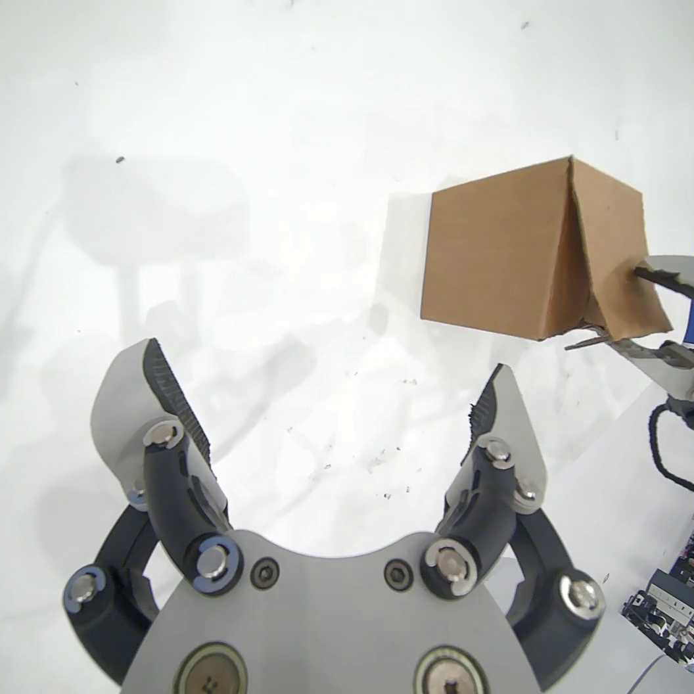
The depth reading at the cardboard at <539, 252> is 141 mm.
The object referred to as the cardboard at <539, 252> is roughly 117 mm long.
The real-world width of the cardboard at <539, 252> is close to 78 mm.
